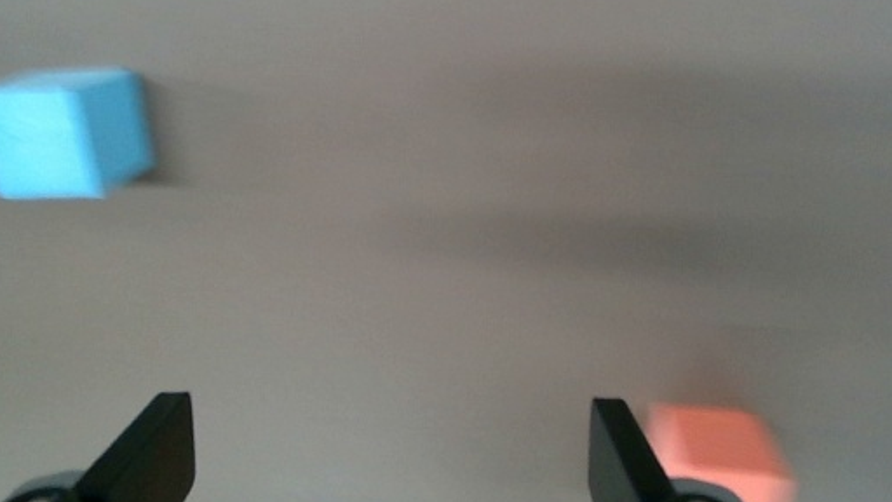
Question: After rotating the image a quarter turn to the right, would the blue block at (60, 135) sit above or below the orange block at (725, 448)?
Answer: above

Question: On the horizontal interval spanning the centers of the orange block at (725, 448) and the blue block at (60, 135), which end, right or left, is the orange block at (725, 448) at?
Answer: right

